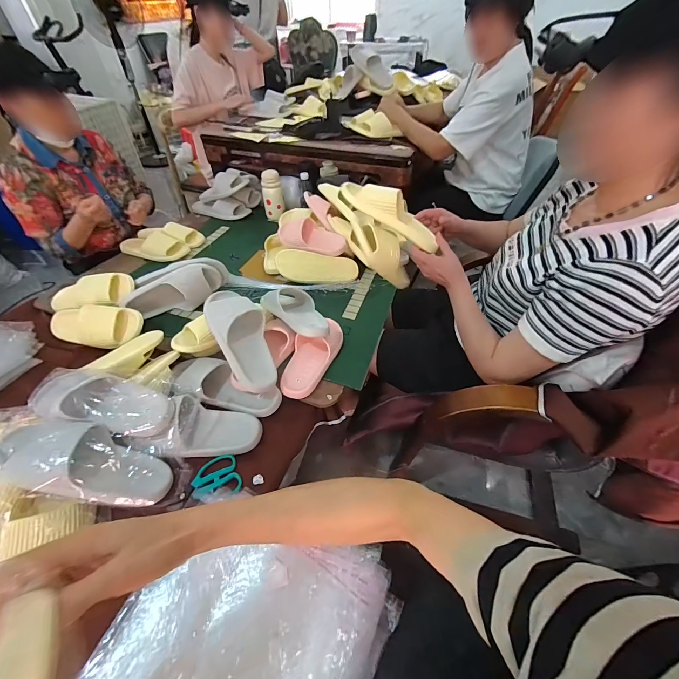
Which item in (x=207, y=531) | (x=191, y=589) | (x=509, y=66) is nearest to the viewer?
(x=207, y=531)

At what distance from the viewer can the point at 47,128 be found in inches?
42.04

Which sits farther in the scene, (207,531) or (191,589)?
(191,589)

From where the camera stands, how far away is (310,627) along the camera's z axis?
417mm

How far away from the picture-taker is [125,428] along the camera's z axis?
1.945ft

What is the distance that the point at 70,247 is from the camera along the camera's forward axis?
1.159m

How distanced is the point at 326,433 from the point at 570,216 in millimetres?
953

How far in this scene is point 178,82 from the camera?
154.5cm

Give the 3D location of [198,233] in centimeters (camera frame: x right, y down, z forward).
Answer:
(-57.4, -43.3, 128.2)

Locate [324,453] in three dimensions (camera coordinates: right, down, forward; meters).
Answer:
(-0.055, 0.424, 1.166)

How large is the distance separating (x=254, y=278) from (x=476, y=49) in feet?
4.140

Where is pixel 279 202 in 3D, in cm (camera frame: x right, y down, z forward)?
(-26.3, -60.2, 138.3)

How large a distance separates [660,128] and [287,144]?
128.2 cm

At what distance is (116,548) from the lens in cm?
23.9

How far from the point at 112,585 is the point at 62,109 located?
1495mm

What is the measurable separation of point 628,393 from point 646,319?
0.551 feet

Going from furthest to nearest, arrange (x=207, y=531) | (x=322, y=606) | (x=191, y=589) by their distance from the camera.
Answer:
(x=191, y=589) → (x=322, y=606) → (x=207, y=531)

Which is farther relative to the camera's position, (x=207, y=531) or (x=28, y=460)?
(x=28, y=460)

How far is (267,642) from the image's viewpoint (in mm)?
430

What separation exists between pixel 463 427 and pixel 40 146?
1624mm

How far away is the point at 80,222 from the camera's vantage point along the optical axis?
43.25 inches

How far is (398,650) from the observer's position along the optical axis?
382mm

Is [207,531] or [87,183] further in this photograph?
[87,183]
